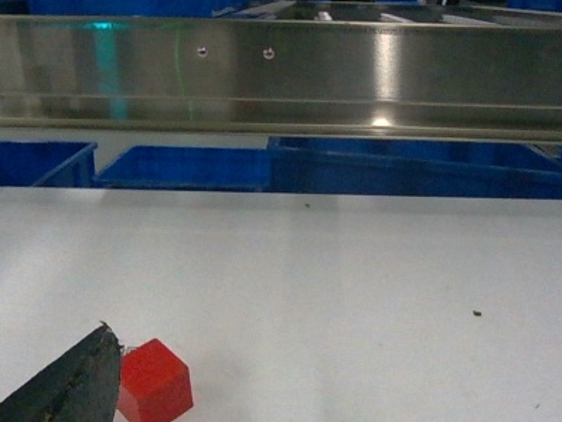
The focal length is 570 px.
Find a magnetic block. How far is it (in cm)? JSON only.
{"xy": [155, 385], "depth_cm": 31.9}
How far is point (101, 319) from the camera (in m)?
0.417
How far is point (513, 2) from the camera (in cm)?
130.7
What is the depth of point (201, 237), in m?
0.517
